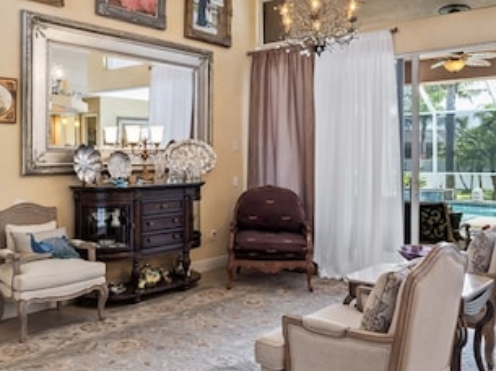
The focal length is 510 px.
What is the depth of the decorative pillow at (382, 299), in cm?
225.6
